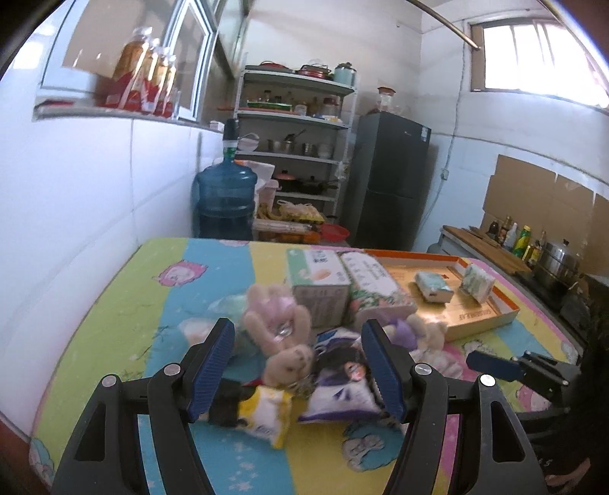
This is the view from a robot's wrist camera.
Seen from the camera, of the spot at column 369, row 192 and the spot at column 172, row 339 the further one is the spot at column 369, row 192.
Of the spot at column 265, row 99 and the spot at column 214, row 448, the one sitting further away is the spot at column 265, row 99.
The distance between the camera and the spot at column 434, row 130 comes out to 6.1 feet.
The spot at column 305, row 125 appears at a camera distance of 6.6 feet.
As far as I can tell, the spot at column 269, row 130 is 6.5 feet from the camera.
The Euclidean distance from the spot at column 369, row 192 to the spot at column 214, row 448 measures 6.7 feet.
